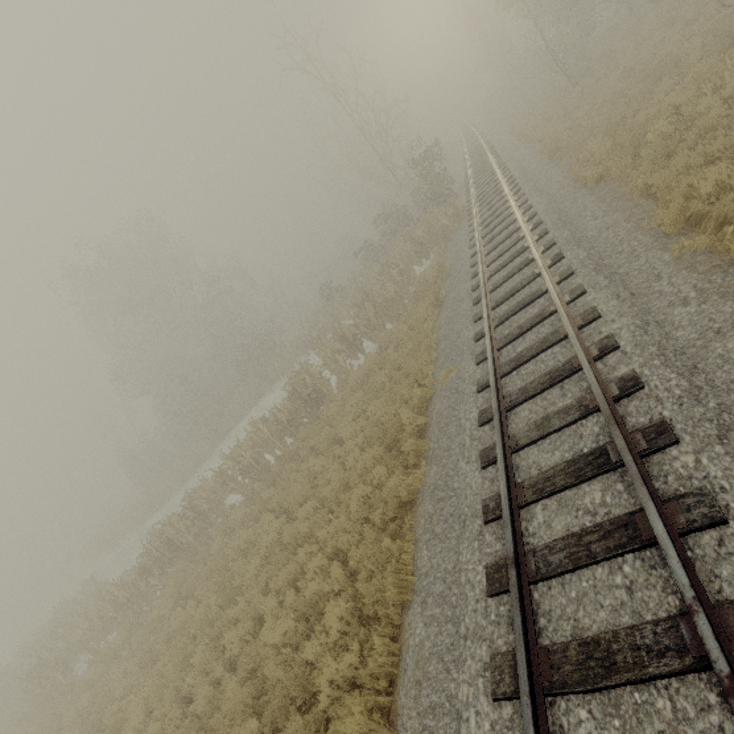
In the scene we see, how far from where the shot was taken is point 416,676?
496 centimetres

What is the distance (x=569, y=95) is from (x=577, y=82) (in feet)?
9.96

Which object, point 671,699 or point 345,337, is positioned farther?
point 345,337

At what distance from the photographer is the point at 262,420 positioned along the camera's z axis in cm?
2048

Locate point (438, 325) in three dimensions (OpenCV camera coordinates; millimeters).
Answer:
(2363, -1335, 13963)

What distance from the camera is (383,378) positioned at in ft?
46.4

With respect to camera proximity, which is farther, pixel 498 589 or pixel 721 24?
pixel 721 24

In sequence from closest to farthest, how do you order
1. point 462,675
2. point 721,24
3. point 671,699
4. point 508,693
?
point 671,699 < point 508,693 < point 462,675 < point 721,24

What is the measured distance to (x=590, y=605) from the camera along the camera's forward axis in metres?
3.93

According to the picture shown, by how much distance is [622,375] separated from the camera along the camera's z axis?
567cm

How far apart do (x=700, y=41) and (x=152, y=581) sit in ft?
87.7

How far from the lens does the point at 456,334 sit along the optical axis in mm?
11670

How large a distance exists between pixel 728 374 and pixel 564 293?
154 inches

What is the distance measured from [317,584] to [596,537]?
5.57m

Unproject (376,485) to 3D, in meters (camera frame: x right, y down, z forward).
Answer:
(0.22, 2.70, 9.48)

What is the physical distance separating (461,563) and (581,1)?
33176 mm

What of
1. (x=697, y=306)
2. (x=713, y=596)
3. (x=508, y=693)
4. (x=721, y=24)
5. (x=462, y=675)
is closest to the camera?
(x=713, y=596)

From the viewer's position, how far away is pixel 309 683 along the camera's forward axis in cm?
681

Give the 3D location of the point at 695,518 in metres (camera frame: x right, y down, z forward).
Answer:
(2.97, 1.38, 3.76)

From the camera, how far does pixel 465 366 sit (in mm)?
9646

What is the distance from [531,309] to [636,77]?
12744 mm

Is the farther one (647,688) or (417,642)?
(417,642)
